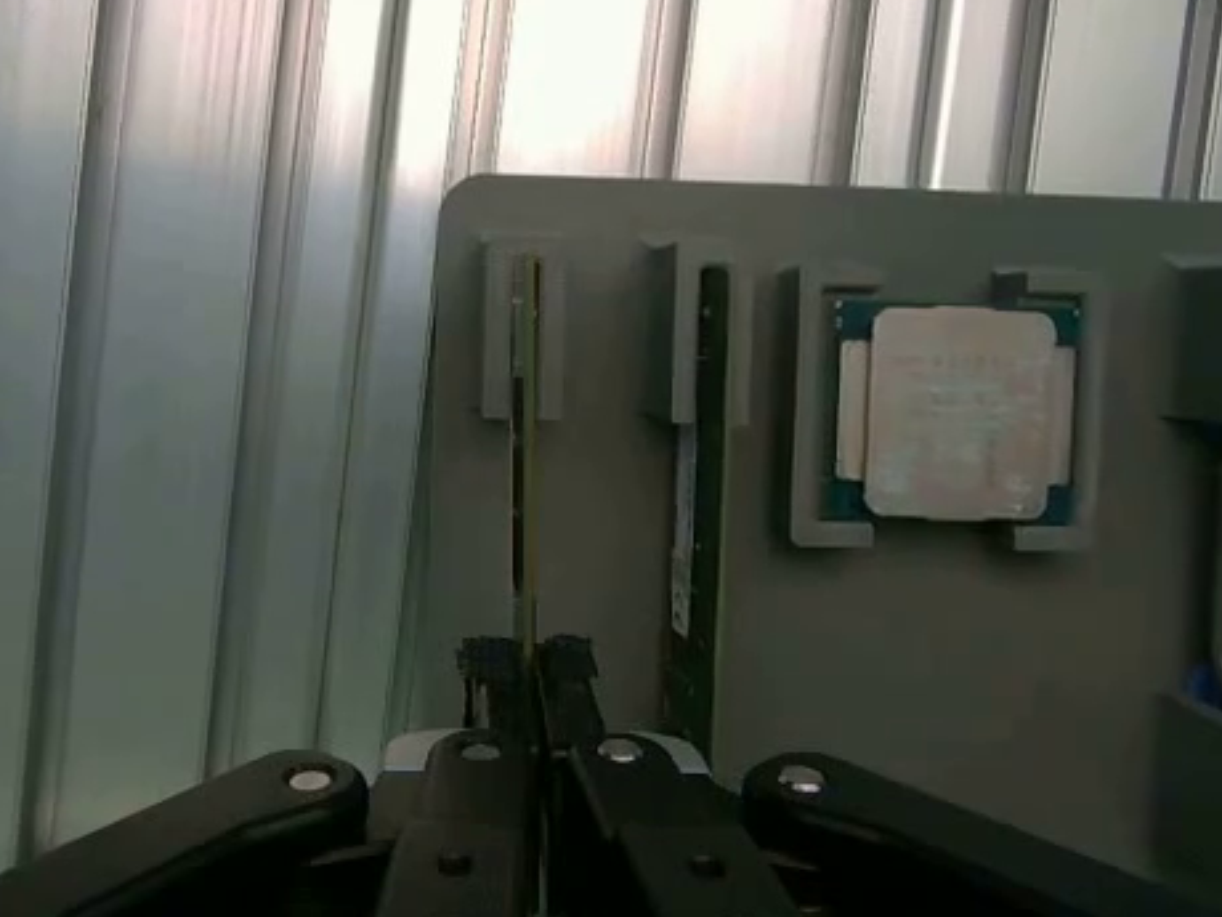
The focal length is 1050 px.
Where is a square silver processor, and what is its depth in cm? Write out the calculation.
Location: (957, 394)
Endpoints: (841, 409), (1069, 417)
Apparent size = √((1069 − 841)² + (417 − 409)²) = 228 px
True size ≈ 4.8 cm
Distance from the camera = focal length × true size / apparent size = 1050 × 4.8 / 228 = 22.1 cm
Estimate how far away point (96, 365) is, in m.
0.229
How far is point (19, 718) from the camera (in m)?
0.229
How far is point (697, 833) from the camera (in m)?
0.090
